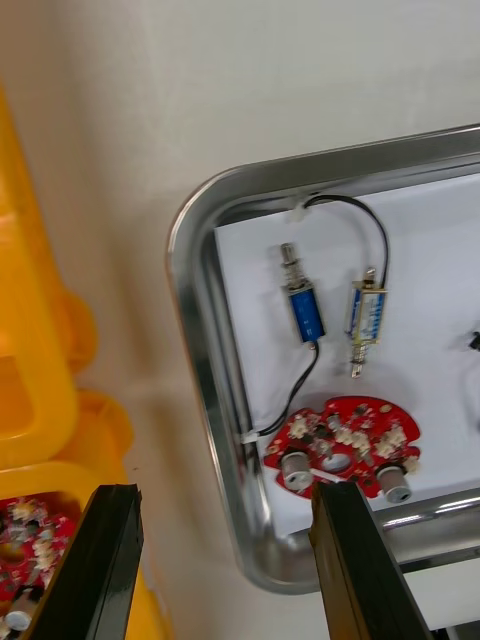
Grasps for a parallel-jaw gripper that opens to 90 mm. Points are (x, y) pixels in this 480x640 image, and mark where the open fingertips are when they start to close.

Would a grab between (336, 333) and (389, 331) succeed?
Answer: Yes

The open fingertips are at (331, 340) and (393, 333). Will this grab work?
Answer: Yes

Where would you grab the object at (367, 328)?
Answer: [[335, 322], [390, 310]]

